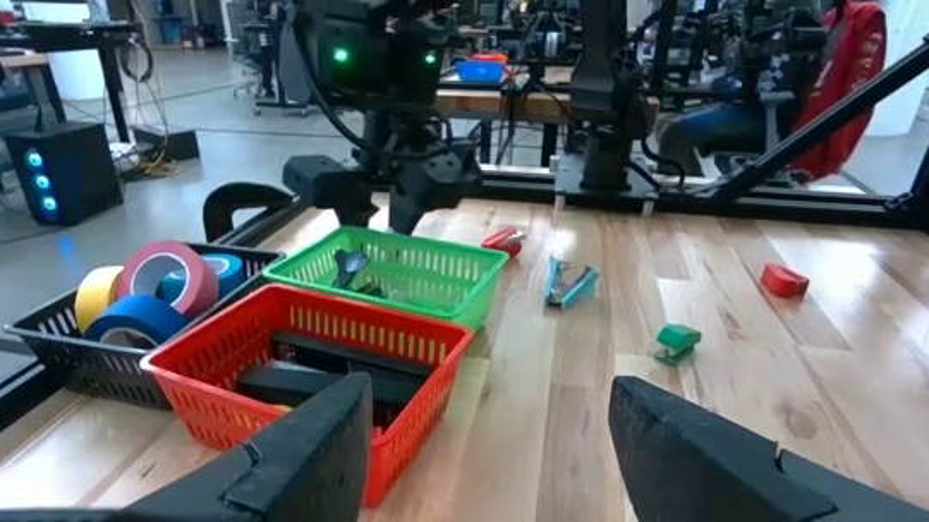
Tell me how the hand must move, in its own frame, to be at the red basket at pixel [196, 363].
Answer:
Left by 159 mm, down by 86 mm, forward by 205 mm.
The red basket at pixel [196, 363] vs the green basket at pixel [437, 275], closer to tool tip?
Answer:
The red basket.
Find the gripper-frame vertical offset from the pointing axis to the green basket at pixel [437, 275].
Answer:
Down by 71 mm.
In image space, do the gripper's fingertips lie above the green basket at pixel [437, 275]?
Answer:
No.
